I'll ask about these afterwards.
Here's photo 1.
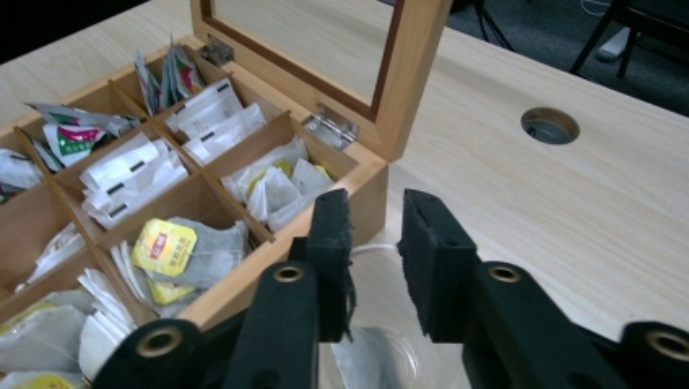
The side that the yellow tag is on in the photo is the left.
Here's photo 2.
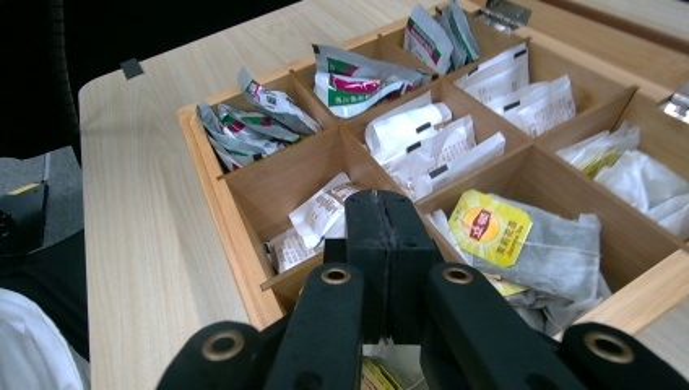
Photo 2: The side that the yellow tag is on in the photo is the right.
